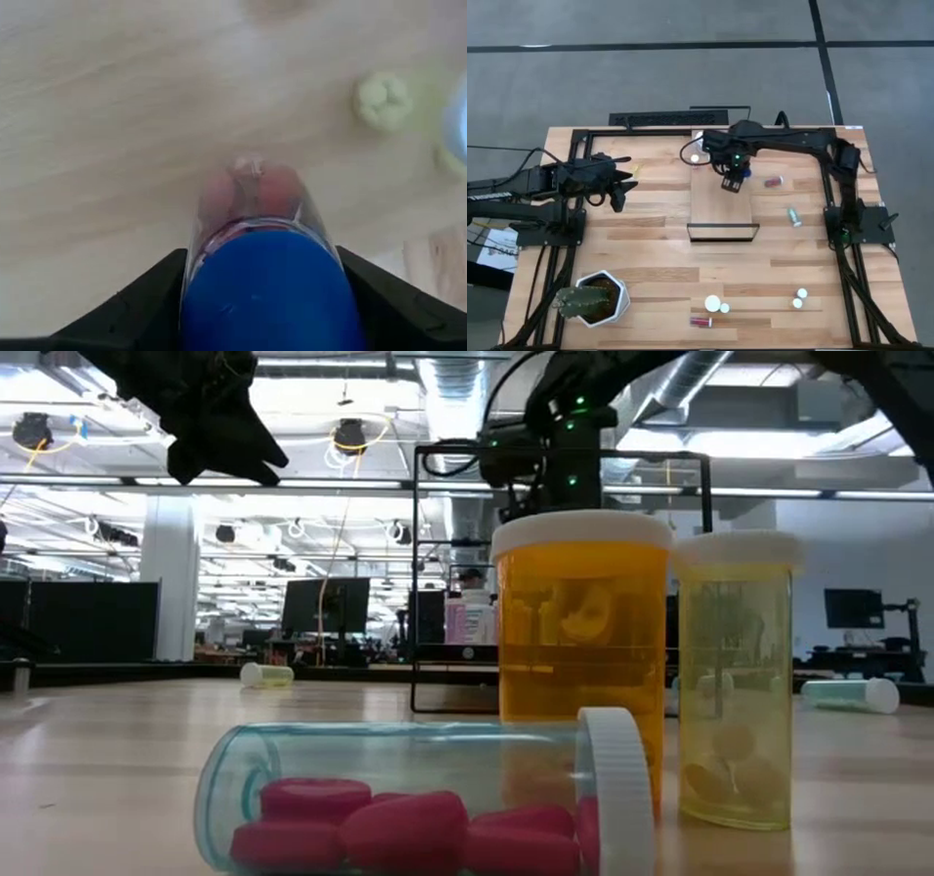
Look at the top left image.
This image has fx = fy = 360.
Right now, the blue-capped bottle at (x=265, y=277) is 3.8 cm from the gripper tips.
